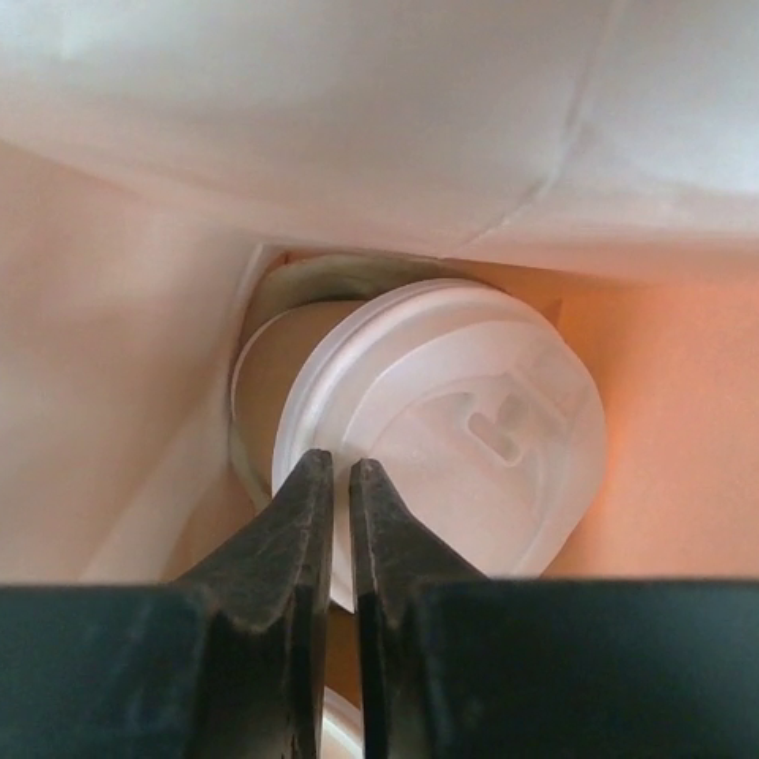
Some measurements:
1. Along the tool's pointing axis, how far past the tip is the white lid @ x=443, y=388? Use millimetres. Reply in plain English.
The forward offset of the white lid @ x=443, y=388 from the gripper's fingertips along the approach axis is 15 mm.
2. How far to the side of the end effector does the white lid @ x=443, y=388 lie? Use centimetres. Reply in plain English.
The arm's lateral step to align the jaws with the white lid @ x=443, y=388 is 2.3 cm to the right.
